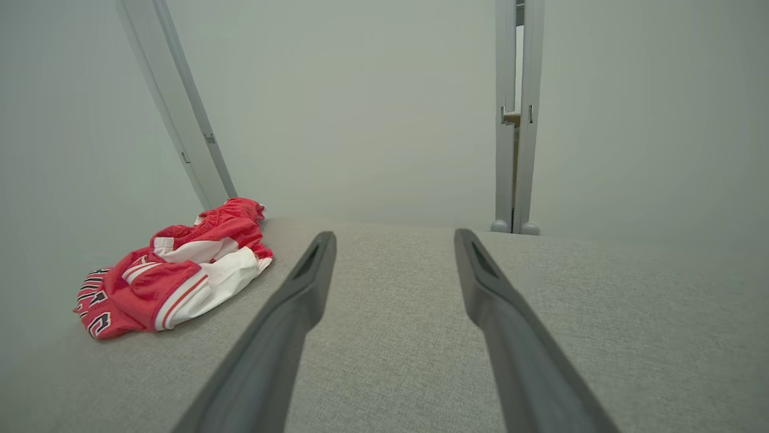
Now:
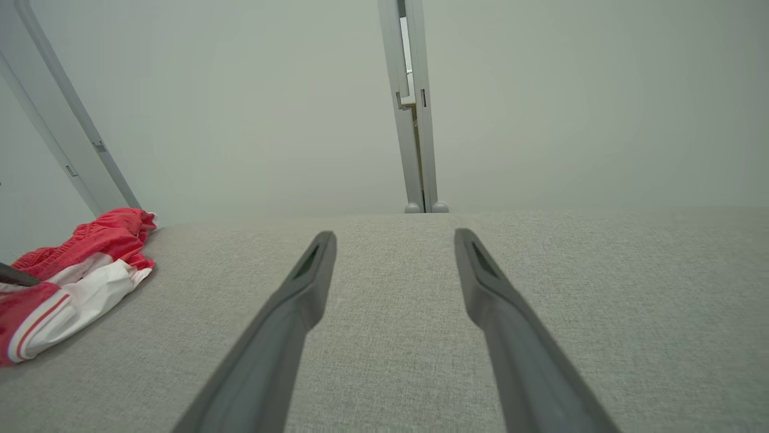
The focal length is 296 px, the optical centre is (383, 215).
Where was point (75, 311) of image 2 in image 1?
[212, 291]
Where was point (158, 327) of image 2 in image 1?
hidden
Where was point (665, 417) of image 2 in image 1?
out of view
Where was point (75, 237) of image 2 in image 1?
[209, 221]
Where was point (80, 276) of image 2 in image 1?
[212, 258]
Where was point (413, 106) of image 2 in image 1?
[517, 120]
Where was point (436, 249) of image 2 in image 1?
[561, 279]
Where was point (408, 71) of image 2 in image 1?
[518, 85]
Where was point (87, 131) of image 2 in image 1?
[201, 125]
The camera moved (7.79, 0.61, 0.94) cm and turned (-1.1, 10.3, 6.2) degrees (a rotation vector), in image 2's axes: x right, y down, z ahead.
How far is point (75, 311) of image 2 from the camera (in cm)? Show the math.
Same point in image 1: (212, 291)
Lens distortion: too large to triangulate
Depth ≈ 30.7 cm
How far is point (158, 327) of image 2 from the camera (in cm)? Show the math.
Same point in image 1: hidden, so can't triangulate
Depth ≈ 29.5 cm
